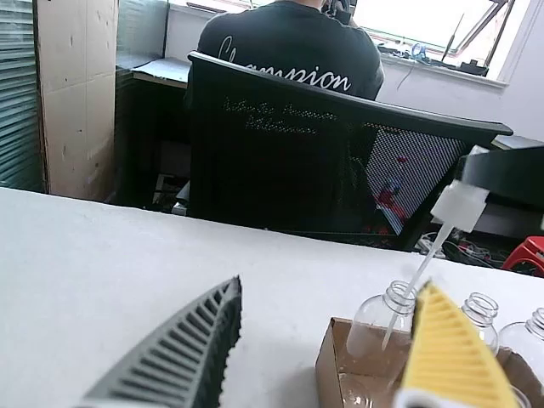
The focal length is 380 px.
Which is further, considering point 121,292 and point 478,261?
point 478,261

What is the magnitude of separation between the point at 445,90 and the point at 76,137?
6.332 ft

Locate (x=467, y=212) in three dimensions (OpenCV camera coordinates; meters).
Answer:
(0.103, 0.004, 0.205)

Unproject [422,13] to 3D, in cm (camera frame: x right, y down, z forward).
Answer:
(87.3, -111.9, 224.6)

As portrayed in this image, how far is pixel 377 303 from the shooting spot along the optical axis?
0.253 meters

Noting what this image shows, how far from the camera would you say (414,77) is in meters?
2.170

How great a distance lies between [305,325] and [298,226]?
1.107ft

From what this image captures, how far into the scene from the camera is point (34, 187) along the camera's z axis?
0.973 m

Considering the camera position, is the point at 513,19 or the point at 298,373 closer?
the point at 298,373

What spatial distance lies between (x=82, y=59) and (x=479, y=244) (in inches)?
82.63

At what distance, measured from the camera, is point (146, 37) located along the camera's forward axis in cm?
172.0

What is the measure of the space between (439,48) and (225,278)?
7.886ft

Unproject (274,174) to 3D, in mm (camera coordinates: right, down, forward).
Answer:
(2, -49, 622)

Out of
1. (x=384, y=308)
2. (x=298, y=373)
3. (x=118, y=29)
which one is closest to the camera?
(x=384, y=308)

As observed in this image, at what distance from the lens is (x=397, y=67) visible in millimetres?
2153

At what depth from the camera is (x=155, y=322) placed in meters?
0.329

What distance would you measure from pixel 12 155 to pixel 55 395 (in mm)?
808

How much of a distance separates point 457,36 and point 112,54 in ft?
6.475

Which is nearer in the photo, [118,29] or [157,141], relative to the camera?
[118,29]

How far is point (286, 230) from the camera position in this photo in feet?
2.275

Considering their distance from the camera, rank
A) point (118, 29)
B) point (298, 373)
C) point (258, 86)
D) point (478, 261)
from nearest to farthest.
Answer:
point (298, 373) → point (258, 86) → point (118, 29) → point (478, 261)

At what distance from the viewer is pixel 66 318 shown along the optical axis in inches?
12.42

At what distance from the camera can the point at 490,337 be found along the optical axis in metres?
0.250
